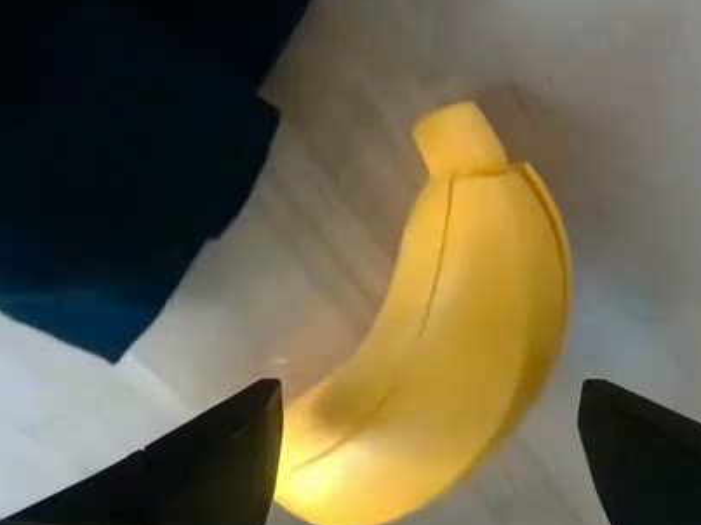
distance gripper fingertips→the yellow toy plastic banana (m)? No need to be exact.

0.02 metres.

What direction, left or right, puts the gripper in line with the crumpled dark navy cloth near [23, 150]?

Left.

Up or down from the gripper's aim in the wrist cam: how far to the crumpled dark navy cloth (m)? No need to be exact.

0.05 metres up.

